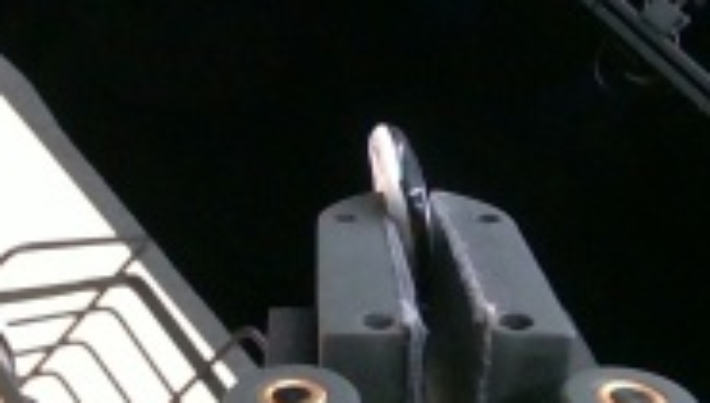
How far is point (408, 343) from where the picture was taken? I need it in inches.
3.1 in

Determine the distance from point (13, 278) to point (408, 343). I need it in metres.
0.413 m

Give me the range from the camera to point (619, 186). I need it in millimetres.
1169 mm

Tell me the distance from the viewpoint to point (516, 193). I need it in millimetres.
1231 mm

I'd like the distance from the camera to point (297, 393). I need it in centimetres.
7.2 cm

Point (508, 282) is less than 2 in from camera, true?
no

